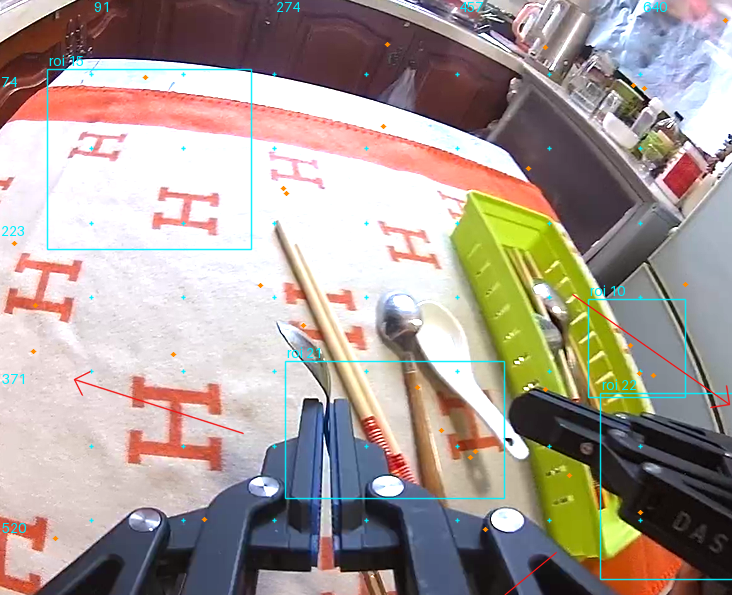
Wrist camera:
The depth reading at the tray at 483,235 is 300 mm.
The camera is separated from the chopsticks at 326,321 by 232 mm.
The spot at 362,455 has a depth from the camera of 91 mm.
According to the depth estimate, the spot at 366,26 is 851 mm from the camera.
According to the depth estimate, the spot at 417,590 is 51 mm from the camera.
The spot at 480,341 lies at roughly 283 mm from the camera.
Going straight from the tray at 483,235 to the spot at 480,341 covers 83 mm.
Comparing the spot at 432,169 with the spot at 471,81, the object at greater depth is the spot at 471,81.
